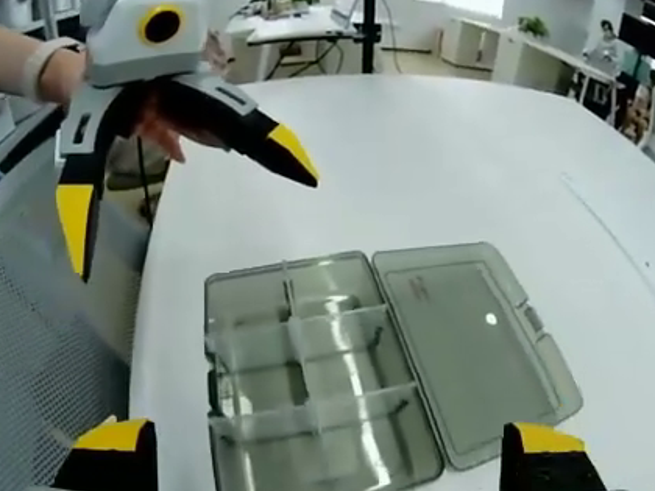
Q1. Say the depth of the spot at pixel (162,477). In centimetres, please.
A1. The spot at pixel (162,477) has a depth from the camera of 15.6 centimetres.

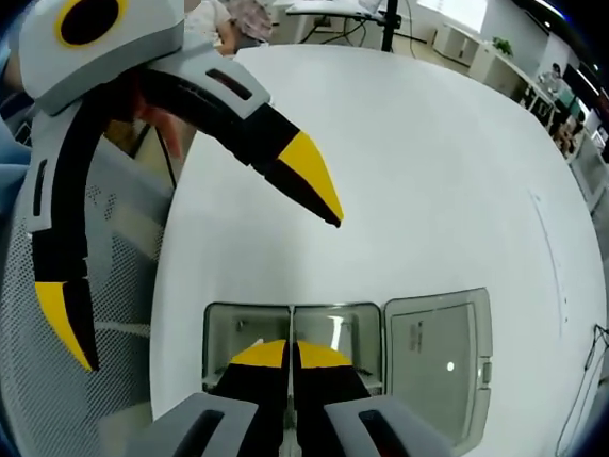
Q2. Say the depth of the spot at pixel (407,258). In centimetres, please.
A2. The spot at pixel (407,258) has a depth from the camera of 19.6 centimetres.

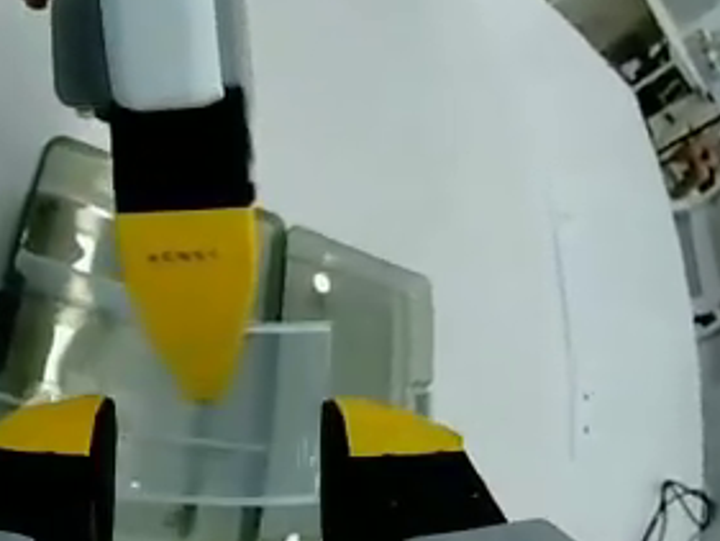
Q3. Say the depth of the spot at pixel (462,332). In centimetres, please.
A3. The spot at pixel (462,332) has a depth from the camera of 40.1 centimetres.

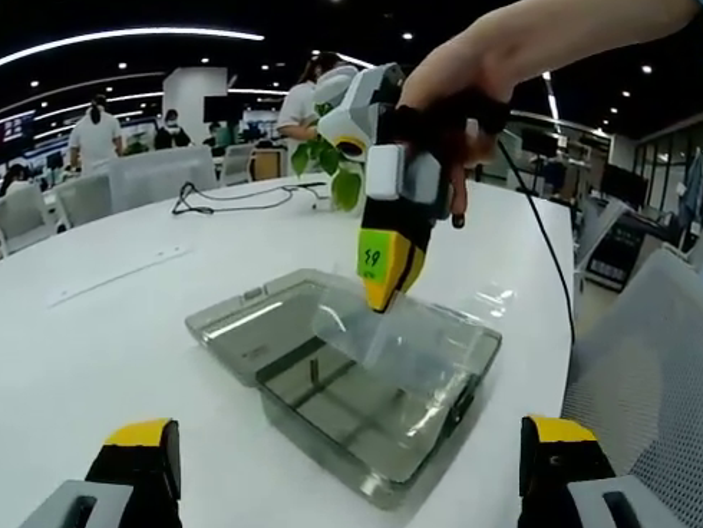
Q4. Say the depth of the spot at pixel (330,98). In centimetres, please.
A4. The spot at pixel (330,98) has a depth from the camera of 21.6 centimetres.

